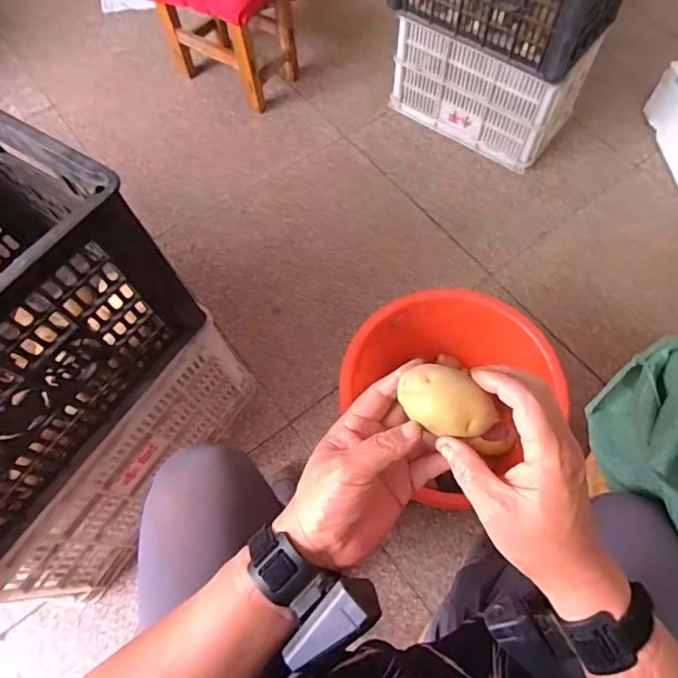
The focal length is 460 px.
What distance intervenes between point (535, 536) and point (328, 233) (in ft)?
3.361

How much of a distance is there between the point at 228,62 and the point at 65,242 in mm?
1197

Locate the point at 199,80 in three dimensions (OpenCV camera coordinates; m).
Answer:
(-0.417, -0.785, 1.454)

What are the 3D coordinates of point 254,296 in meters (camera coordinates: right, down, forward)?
(-0.200, -0.102, 1.132)

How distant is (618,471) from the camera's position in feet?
1.703

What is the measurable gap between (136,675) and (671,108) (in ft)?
5.586

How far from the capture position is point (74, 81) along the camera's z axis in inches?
59.35

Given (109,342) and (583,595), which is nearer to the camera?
(583,595)

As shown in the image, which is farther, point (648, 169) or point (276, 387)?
point (648, 169)

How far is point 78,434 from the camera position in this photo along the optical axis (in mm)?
642

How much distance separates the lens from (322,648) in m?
0.298

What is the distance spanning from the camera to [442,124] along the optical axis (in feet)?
4.397

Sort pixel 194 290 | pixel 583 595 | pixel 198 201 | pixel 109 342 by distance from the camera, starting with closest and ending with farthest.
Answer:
pixel 583 595
pixel 109 342
pixel 194 290
pixel 198 201

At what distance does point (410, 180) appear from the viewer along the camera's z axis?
1.280 metres

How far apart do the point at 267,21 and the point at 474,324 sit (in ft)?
4.019

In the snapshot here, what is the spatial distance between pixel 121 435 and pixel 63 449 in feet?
0.253

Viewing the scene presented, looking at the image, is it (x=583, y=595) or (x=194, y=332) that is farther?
(x=194, y=332)

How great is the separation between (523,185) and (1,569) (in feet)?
4.456

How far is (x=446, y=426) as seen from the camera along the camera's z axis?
0.320 m

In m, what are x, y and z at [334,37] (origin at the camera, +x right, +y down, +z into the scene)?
(-0.007, -1.034, 1.598)

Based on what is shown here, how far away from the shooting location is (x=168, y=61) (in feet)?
4.974

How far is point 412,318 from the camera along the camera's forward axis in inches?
30.41

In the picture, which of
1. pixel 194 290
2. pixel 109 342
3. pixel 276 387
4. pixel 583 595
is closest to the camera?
pixel 583 595
